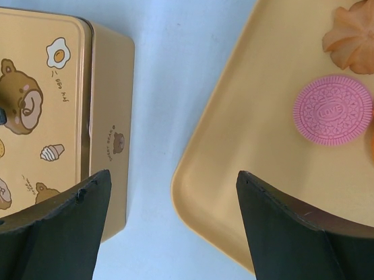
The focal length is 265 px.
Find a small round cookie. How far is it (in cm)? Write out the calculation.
Position in the image: (332, 110)
Edge pixels: (317, 79), (348, 140)
Apparent span = sqrt((348 - 317)^2 + (140 - 79)^2) = 68 px
True span ≈ 4.3 cm
Distance from the camera = focal length * true span / apparent span = 265 * 4.3 / 68 = 16.8 cm
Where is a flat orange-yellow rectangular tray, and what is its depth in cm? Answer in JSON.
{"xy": [240, 138], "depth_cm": 19.9}
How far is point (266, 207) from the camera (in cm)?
10.4
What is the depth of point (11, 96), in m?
0.208
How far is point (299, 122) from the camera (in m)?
0.176
